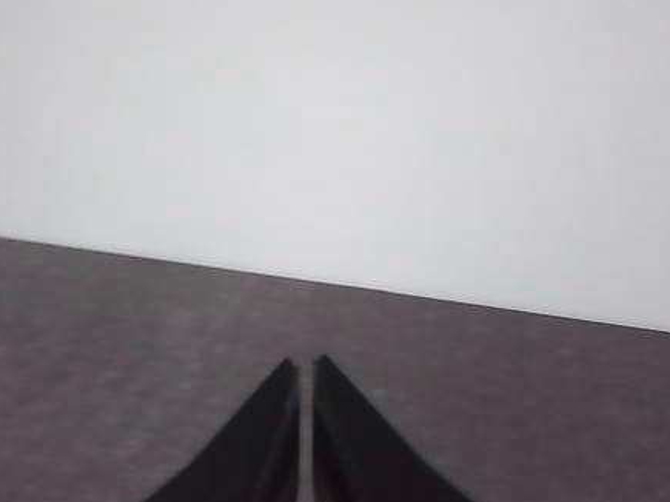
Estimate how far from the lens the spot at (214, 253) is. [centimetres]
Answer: around 80.5 centimetres
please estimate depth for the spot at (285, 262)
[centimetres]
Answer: around 79.8 centimetres
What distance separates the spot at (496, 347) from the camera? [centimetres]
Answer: around 71.4 centimetres
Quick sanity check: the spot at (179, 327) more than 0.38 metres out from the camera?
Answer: yes
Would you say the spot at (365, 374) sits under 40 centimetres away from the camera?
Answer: no
